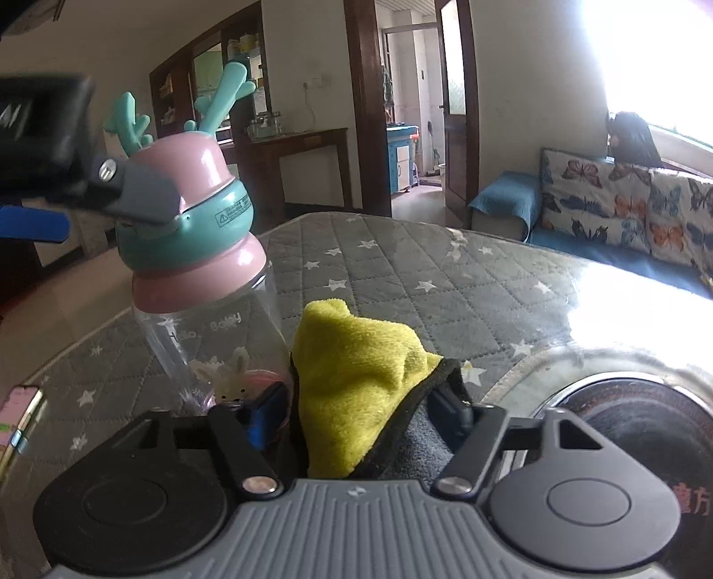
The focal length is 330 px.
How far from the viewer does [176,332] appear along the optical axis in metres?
0.14

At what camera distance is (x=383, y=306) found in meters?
0.34

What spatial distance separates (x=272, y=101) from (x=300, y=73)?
1.280 ft

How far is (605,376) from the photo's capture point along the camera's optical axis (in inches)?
8.69

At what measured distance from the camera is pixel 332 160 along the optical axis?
233.7 centimetres

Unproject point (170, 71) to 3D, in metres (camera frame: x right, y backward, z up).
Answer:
(-2.378, -2.940, 3.052)

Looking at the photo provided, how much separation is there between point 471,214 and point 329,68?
1.74 metres

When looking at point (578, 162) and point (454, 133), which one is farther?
point (454, 133)

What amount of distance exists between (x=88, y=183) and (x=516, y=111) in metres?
2.06

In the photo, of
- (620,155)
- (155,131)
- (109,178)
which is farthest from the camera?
(155,131)

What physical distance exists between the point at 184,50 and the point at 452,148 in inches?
128.71

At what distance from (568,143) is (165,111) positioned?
452.6 cm

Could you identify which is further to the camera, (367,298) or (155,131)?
(155,131)

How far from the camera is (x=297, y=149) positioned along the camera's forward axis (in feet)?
5.94

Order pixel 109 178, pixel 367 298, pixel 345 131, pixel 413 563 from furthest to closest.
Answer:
pixel 345 131
pixel 367 298
pixel 109 178
pixel 413 563

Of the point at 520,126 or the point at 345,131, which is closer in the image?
the point at 520,126

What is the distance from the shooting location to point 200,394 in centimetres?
15.9

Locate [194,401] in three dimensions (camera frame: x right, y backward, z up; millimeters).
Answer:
(-87, -160, -49)

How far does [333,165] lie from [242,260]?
8.080ft

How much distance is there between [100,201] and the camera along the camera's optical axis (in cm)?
7.5

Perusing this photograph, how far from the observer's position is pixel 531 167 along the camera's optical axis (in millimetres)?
1618

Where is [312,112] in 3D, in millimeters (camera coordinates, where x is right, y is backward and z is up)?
(-330, -2236, 1525)

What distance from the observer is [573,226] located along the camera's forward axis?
1.28 metres
